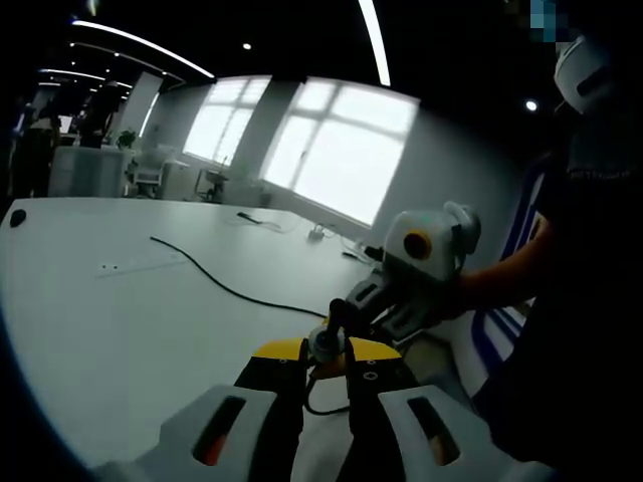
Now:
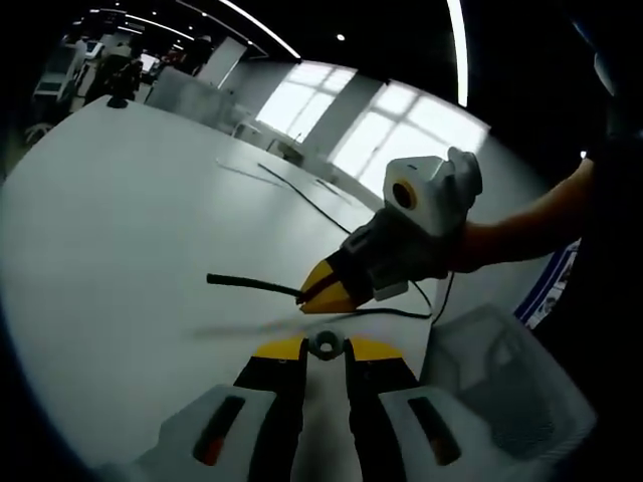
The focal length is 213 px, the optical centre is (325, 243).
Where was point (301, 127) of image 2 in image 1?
[226, 149]
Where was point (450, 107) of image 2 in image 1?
[373, 91]
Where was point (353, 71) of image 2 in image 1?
[267, 78]
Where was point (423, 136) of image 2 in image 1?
[351, 128]
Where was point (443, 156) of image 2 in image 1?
[375, 143]
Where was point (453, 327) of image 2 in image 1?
hidden
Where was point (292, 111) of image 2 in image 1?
[216, 135]
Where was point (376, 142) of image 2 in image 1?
[302, 146]
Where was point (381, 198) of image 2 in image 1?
[320, 203]
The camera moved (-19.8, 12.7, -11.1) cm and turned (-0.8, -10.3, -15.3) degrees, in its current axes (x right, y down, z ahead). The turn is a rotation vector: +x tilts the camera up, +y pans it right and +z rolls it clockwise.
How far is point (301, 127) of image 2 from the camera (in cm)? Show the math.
Same point in image 1: (226, 149)
Lens distortion: too large to triangulate
Depth by eye ≈ 342.2 cm
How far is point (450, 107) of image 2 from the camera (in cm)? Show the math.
Same point in image 1: (373, 91)
Lens distortion: too large to triangulate
Depth by eye ≈ 215.6 cm
